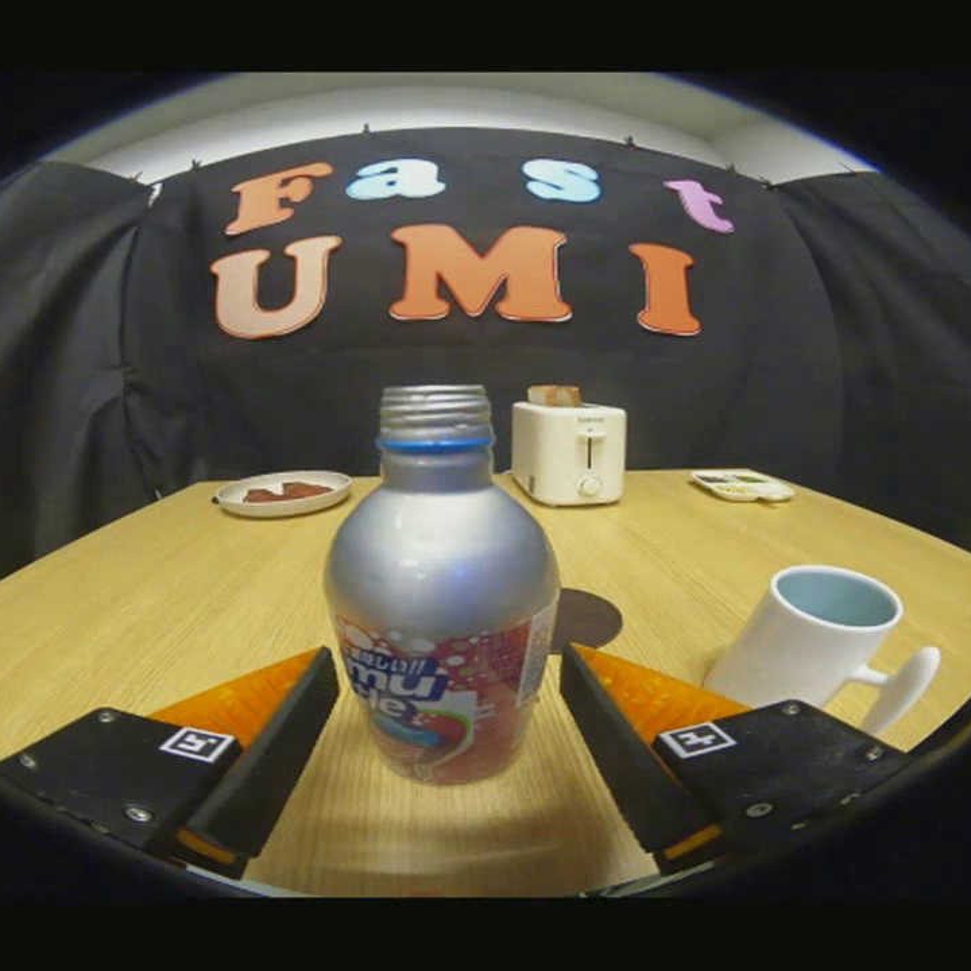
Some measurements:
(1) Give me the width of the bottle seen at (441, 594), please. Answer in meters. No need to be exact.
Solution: 0.06 m
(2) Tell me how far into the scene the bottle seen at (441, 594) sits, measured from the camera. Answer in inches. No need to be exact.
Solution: 4 in
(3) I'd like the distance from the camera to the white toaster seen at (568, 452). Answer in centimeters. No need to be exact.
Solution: 51 cm
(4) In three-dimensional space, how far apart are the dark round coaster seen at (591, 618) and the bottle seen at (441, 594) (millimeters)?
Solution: 201 mm
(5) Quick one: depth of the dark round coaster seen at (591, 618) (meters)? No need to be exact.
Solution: 0.27 m
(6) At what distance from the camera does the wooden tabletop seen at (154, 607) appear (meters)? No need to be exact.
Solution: 0.29 m
